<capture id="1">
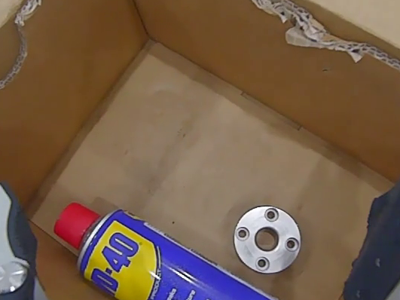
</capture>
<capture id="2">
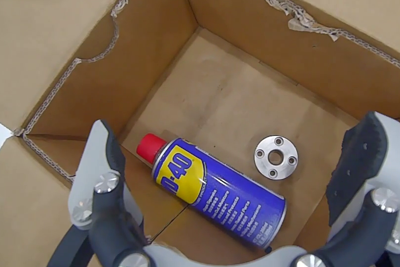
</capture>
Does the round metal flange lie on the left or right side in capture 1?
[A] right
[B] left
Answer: A
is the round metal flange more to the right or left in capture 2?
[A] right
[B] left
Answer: A
